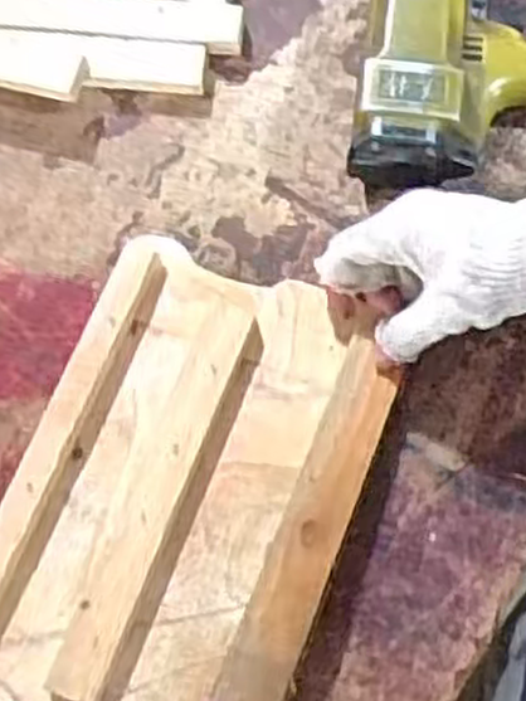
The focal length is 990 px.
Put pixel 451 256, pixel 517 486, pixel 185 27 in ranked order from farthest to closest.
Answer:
pixel 185 27, pixel 517 486, pixel 451 256

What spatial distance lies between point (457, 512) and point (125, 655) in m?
0.20

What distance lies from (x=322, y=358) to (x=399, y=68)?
176 mm

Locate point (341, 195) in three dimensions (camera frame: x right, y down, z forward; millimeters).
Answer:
(50, -99, 624)

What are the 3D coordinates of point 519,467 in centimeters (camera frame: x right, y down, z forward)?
(15.1, 6.9, 57.2)

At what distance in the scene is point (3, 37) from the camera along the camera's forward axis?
648mm

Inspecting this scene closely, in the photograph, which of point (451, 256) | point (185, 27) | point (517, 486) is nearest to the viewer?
point (451, 256)

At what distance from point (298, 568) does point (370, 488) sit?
64 mm

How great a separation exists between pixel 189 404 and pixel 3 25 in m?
0.28

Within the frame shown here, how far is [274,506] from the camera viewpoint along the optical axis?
1.879 feet

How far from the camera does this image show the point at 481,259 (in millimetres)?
515

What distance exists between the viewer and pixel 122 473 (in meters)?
0.57

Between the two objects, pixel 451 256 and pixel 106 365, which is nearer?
pixel 451 256

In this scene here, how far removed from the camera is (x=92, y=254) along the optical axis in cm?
63.5

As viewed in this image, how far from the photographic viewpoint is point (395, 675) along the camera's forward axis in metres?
0.56

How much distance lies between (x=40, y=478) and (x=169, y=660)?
12.1 cm

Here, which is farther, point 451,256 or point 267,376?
point 267,376

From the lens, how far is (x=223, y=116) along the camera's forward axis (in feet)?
2.12

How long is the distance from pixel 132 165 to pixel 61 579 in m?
0.26

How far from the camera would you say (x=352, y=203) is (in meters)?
0.62

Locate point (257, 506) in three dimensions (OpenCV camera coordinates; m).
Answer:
(-0.002, 0.089, 0.573)

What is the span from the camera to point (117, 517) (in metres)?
0.56
